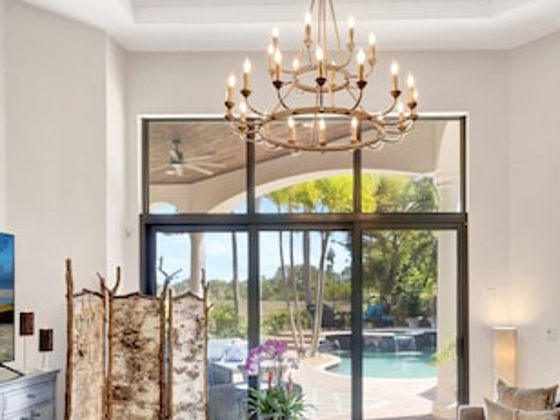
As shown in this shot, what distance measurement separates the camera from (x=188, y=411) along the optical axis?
209 inches

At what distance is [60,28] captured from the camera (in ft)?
18.5

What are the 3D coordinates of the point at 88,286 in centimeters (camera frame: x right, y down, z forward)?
(-167, 69, 541)

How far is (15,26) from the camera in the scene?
557 cm

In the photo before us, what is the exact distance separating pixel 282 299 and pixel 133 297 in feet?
4.71

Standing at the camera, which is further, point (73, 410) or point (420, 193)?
point (420, 193)

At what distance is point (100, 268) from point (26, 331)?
0.88 metres

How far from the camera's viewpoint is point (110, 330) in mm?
5349

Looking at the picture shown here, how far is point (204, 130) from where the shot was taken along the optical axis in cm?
623

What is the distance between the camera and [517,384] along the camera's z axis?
5252 mm

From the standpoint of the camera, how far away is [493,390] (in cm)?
540

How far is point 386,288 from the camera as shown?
584cm

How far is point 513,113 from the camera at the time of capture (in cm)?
571

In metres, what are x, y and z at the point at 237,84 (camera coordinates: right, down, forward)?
(-0.39, -1.18, 5.99)

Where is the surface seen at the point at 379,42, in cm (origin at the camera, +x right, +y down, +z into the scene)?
(95, -155, 579)

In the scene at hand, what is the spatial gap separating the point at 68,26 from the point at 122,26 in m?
0.47

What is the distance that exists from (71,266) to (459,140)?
12.4 ft

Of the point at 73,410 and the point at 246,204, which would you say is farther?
the point at 246,204

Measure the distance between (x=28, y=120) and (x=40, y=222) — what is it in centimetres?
88

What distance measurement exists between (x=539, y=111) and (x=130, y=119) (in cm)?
391
